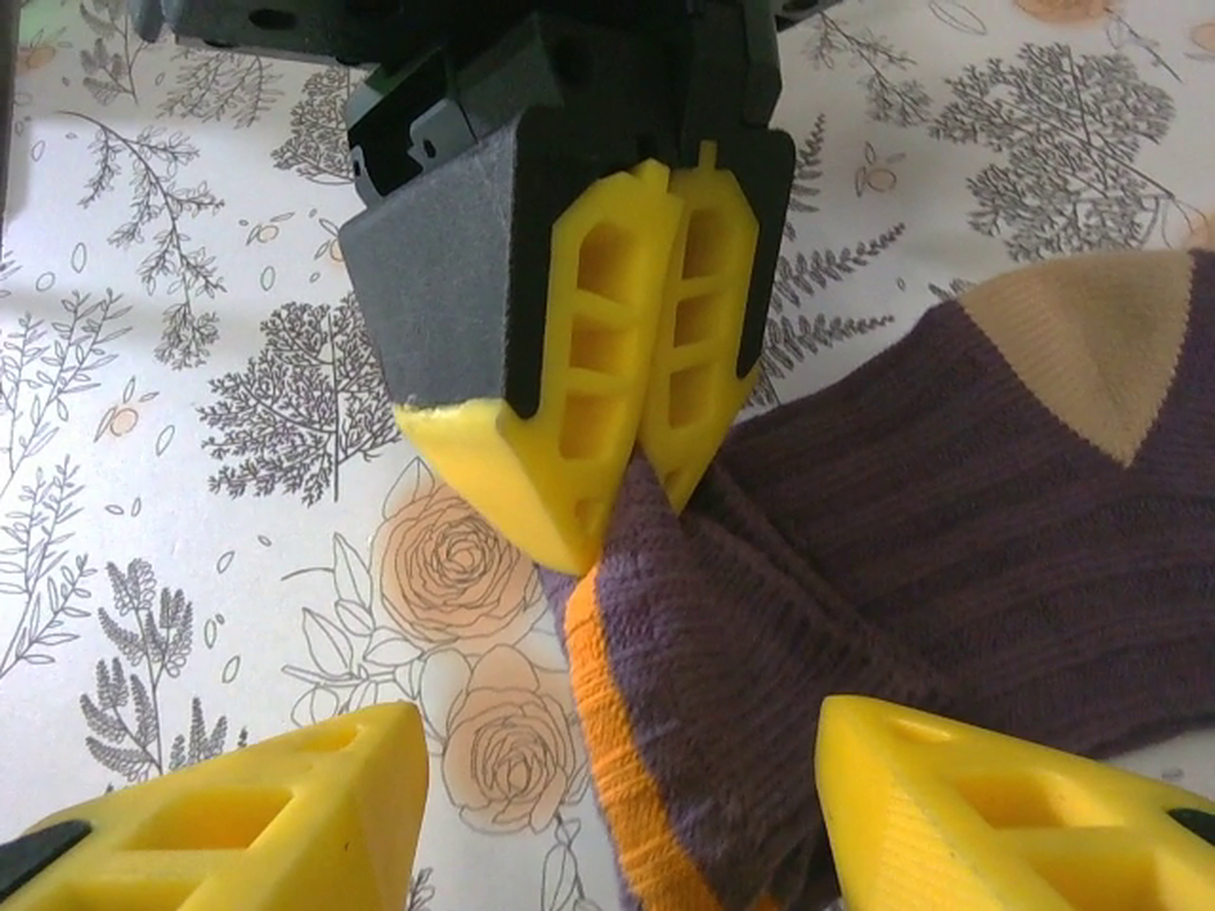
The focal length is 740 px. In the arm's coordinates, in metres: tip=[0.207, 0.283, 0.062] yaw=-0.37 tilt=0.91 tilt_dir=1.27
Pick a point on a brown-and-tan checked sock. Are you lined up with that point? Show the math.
Brown-and-tan checked sock: pixel (969, 532)
Where the gripper would land if it went straight down: (628, 744)
Error right in the image: about 0.064 m
Error up in the image: about 0.039 m
Image right, in the arm's axes = (cos(yaw), sin(yaw)) = (cos(-0.37), sin(-0.37)) = (0.932, -0.362)
Image up, in the arm's axes = (-sin(yaw), cos(yaw)) = (0.362, 0.932)
Move = error right * image right + error up * image up = 0.064 * (0.932, -0.362) + 0.039 * (0.362, 0.932) = (0.074, 0.013) m
New position = tip + move = (0.207, 0.283) + (0.074, 0.013) = (0.281, 0.296) m
Length of the move = sqrt(0.074^2 + 0.013^2) = 0.075 m
Lined up (within 0.02 m)? 0.075 >= 0.02, so no
